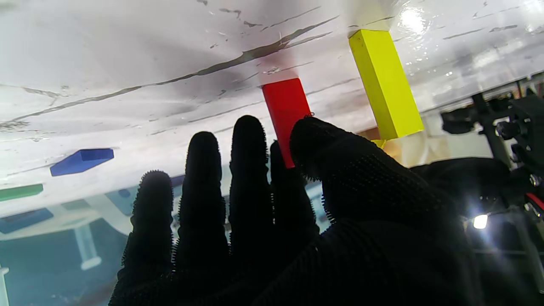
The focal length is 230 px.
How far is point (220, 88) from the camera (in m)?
0.109
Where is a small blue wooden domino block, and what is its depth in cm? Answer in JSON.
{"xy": [87, 157], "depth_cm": 14.0}
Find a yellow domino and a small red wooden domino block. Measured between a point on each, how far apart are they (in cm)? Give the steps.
Yellow domino: at (399, 122), depth ≈ 9.0 cm
Small red wooden domino block: at (284, 92), depth ≈ 10.7 cm
Difference in the image plane ≈ 4.6 cm
Depth difference = 10.7 - 9.0 = 1.7 cm
Total distance = √(difference in the image plane² + depth difference²) = √(4.6² + 1.7²) = 4.9 cm
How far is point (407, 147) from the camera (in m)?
1.536
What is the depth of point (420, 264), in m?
0.041
